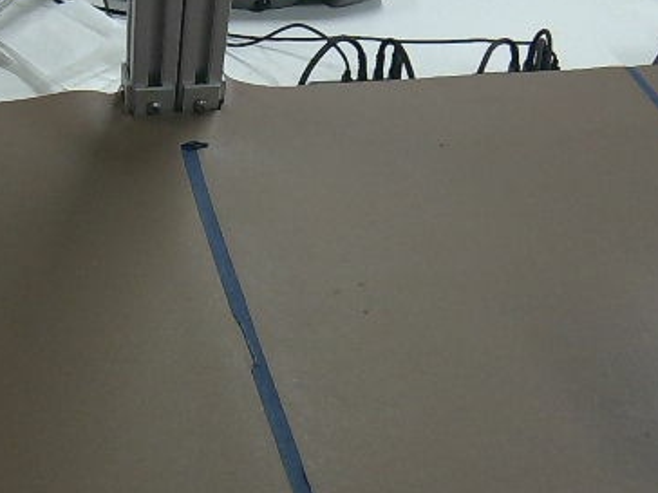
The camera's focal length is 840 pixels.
- closer to viewer the spot at (277, 17) vs the spot at (541, 123): the spot at (541, 123)
- lens-to-spot at (539, 367) distance: 49.4 centimetres
- camera-to-spot at (123, 336) distance: 44.9 centimetres
